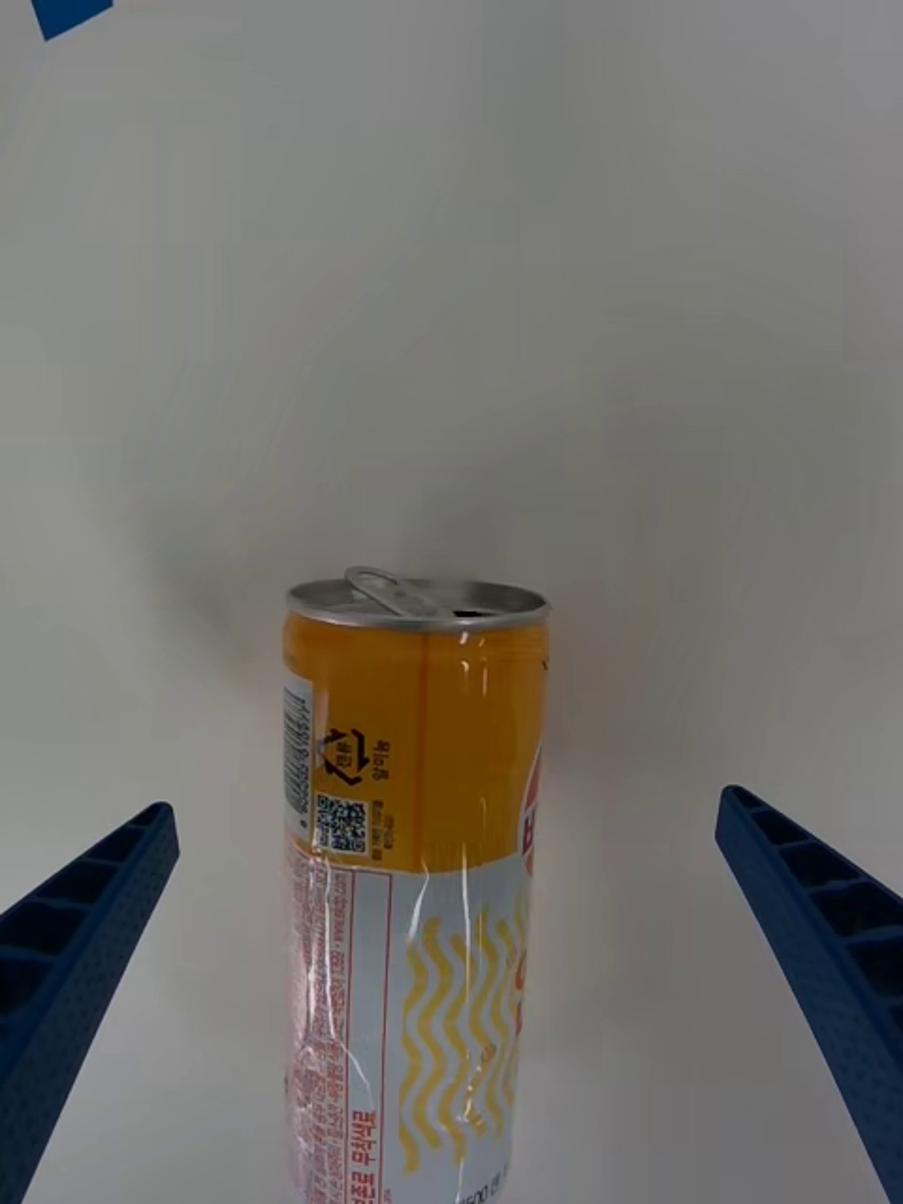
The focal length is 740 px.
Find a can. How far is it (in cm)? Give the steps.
Position in the image: (418, 885)
Edges: (292, 886), (529, 886)
Size in the image = 529 - 292 = 237 px
Real size ≈ 4.6 cm
Distance from the camera = focal length × real size / size in the image = 740 × 4.6 / 237 = 14.4 cm
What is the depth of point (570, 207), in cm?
15.5
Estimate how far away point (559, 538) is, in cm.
16.6
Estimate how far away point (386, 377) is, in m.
0.17
